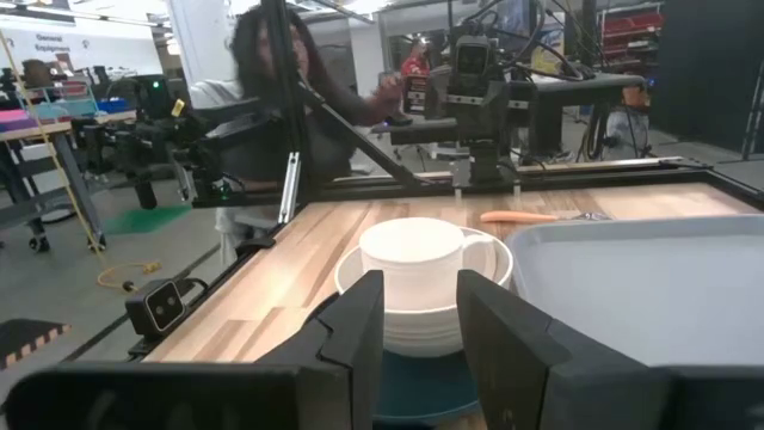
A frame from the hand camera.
For alignment with the tray @ (651,284), the direction of travel is right.
The sideways and vertical offset from the gripper's axis to the white bowl @ (423,333) is 18 millimeters right and 122 millimeters down.
The gap between the jaw tips and the smooth white cup @ (418,249) is about 193 millimeters.
